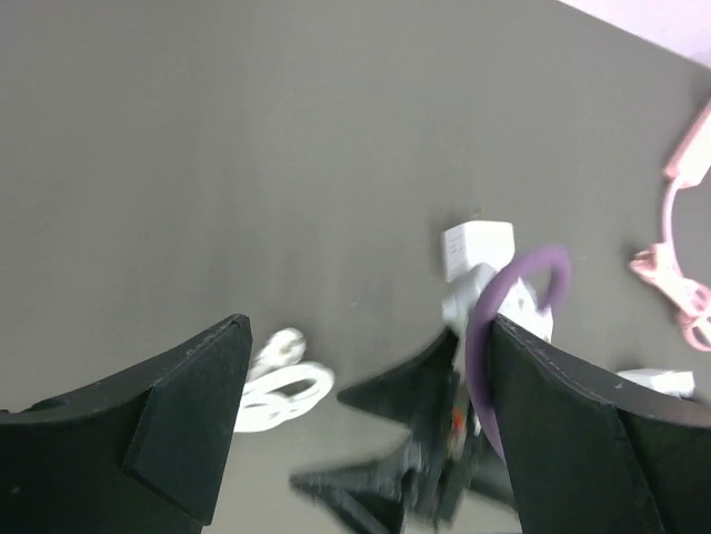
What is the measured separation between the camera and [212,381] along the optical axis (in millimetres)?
113

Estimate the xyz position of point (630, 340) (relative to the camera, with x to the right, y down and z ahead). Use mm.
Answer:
(357, 97, 569)

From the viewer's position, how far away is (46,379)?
350 mm

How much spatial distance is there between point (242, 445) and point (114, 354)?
0.138 metres

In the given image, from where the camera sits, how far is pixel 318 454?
0.415 m

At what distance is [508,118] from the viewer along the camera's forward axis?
54.6 cm

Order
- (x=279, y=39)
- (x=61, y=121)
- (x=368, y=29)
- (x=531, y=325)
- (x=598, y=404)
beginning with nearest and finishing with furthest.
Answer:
(x=598, y=404) < (x=531, y=325) < (x=61, y=121) < (x=279, y=39) < (x=368, y=29)

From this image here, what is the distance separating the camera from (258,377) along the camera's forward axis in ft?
1.244

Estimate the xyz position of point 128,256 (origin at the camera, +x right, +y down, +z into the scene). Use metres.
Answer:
(-0.206, -0.010, 0.382)

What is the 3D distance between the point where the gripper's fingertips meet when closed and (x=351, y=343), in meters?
0.297

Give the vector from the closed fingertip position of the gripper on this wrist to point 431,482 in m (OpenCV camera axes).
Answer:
(0.033, 0.083, 0.057)

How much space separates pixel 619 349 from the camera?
560 millimetres

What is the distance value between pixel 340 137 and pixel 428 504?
14.38 inches

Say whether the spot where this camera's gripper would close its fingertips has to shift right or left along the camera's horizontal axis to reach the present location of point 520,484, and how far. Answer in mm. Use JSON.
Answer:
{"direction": "right", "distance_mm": 40}

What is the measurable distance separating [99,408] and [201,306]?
0.343 m

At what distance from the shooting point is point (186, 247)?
1.310ft

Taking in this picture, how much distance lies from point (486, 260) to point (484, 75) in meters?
0.258

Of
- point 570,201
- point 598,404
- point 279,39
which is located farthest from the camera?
point 570,201

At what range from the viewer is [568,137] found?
0.577m

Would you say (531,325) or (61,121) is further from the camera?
(61,121)

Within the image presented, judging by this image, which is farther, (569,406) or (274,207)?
(274,207)

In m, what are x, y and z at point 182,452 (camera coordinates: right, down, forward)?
(-0.039, 0.041, 0.095)

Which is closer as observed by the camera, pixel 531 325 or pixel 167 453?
pixel 167 453

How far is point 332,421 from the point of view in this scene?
424 mm

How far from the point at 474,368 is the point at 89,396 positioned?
108mm

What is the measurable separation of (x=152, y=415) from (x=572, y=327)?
550mm

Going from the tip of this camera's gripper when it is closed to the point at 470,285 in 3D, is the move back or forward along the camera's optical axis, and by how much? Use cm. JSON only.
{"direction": "forward", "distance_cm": 7.8}
